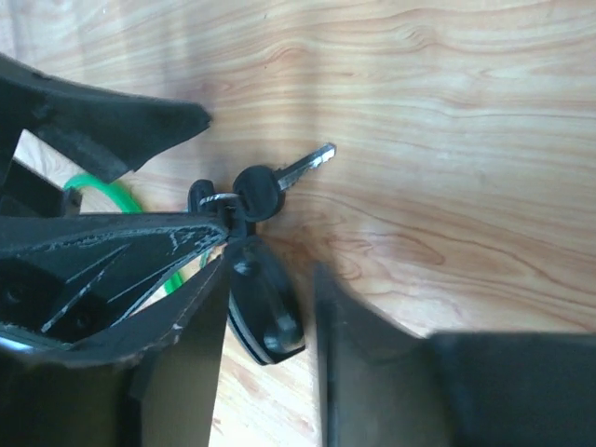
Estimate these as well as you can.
Please tell me the depth of the key @ (262, 183) as seen from the camera. Tell me briefly.
Roughly 0.19 meters from the viewpoint.
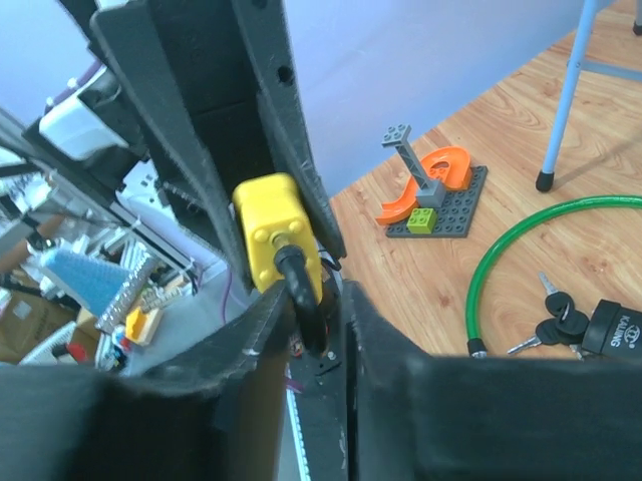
Please tell me the depth of the key @ (560, 301) as seen from the camera. Tell me briefly.
Roughly 0.45 meters from the viewpoint.
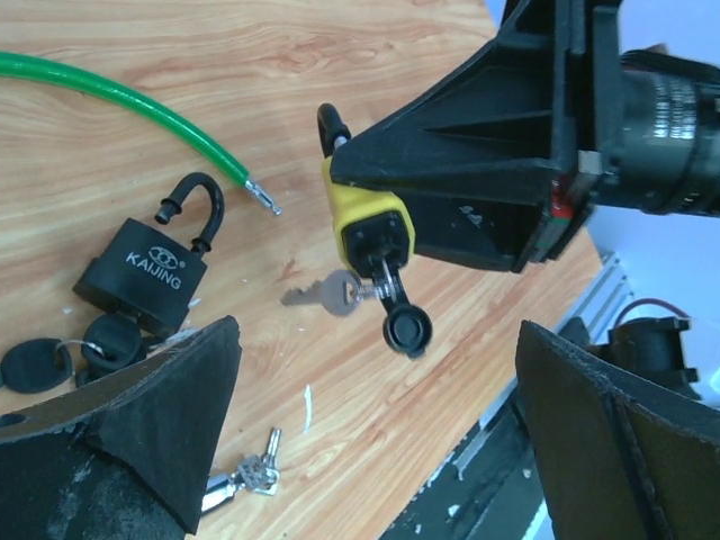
Please tell me the depth of the padlock as seen from the camera. Tell me briefly.
Roughly 0.26 meters from the viewpoint.
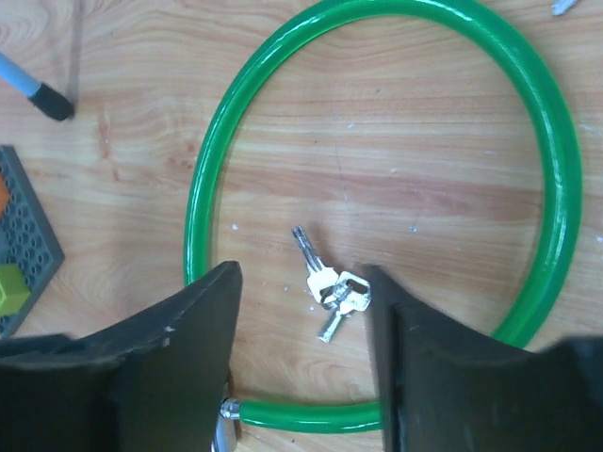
Please tell me the depth of the key @ (322, 278) as seen from the camera. Tell me briefly.
Roughly 0.20 meters from the viewpoint.
